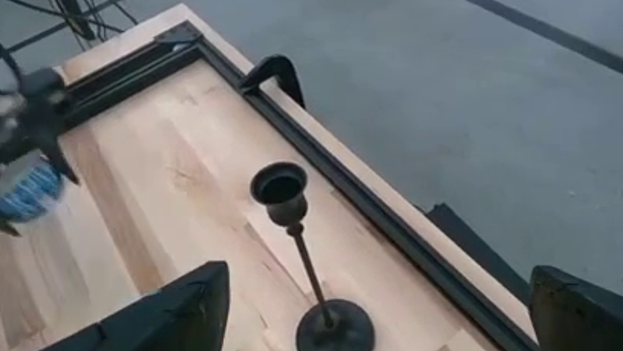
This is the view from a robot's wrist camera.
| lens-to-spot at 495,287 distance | 0.41 meters. |
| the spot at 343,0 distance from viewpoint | 2.34 meters. |
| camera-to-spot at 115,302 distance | 0.50 meters. |
